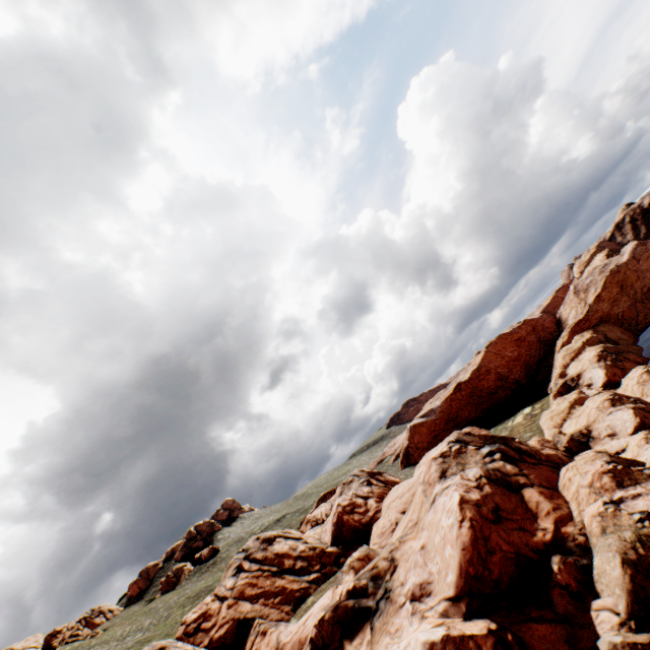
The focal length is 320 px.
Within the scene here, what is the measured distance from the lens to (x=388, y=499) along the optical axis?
3819 centimetres

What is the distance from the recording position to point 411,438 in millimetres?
55500

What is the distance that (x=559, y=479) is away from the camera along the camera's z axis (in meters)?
19.2

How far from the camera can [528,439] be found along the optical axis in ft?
115

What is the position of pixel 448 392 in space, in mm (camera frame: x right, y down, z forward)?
(24347, 13326, 64125)

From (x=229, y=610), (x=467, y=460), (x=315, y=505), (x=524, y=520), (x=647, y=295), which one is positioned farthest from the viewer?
(x=315, y=505)

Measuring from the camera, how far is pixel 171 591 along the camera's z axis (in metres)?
63.3

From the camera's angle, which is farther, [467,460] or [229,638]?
[229,638]

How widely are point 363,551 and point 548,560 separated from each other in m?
17.4

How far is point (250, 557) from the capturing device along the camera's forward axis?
34906 mm

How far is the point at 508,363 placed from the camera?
5659cm

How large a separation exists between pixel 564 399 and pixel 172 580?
256ft

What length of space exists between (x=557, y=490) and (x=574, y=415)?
545 inches

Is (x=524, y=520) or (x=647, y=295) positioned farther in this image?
(x=647, y=295)

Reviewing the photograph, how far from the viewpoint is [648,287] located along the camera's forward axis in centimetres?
4028

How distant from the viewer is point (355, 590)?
22.0m

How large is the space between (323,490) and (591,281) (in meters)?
67.4

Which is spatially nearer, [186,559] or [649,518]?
[649,518]

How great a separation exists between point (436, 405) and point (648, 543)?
146ft

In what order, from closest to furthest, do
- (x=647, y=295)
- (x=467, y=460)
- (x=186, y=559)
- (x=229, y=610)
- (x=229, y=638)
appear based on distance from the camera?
(x=467, y=460) < (x=229, y=638) < (x=229, y=610) < (x=647, y=295) < (x=186, y=559)

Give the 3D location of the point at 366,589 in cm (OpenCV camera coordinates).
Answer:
(277, 1779, 2186)

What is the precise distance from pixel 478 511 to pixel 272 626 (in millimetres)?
21455

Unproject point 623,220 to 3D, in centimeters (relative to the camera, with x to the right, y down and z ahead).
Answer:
(6581, -2298, 7175)
